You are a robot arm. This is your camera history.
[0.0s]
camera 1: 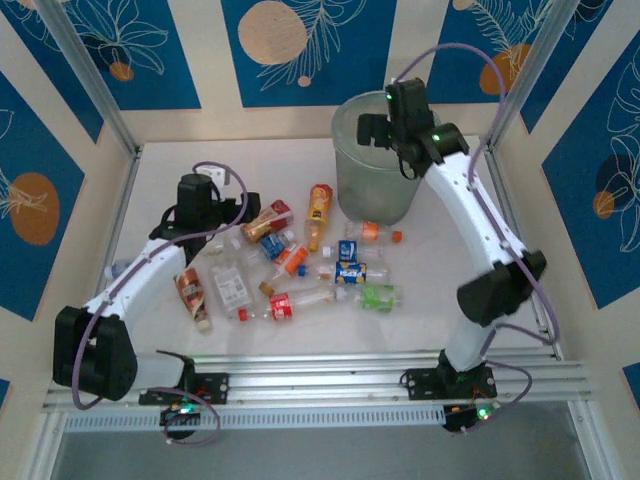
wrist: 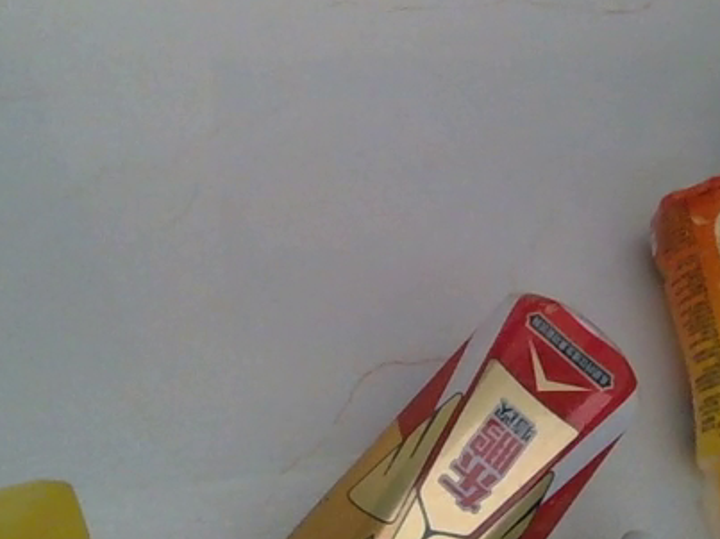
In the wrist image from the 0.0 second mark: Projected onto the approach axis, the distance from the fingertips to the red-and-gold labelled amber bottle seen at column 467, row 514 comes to 92 mm.
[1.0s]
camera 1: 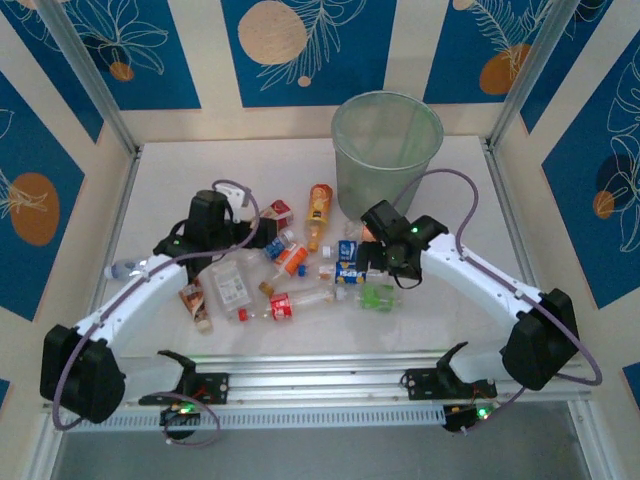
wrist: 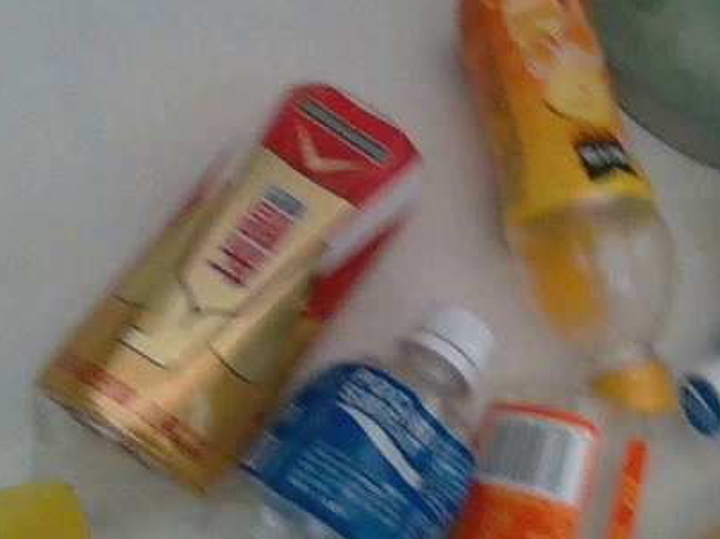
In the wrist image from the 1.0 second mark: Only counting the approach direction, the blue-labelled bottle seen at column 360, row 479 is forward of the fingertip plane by 86 mm.
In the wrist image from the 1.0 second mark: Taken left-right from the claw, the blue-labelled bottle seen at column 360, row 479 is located 20 mm left.
